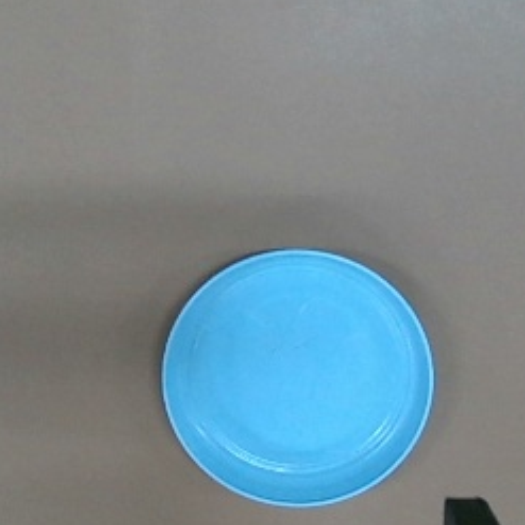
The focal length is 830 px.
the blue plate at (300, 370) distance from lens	62.1 cm
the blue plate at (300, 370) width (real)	19.6 cm
